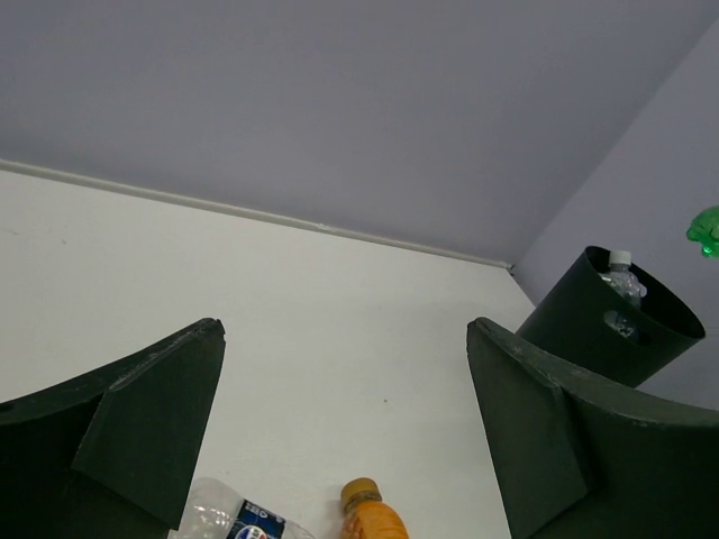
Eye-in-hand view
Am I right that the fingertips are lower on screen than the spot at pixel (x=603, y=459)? no
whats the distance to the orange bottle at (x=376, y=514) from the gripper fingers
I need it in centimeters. 33.4
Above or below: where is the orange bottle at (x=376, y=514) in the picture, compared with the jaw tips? below
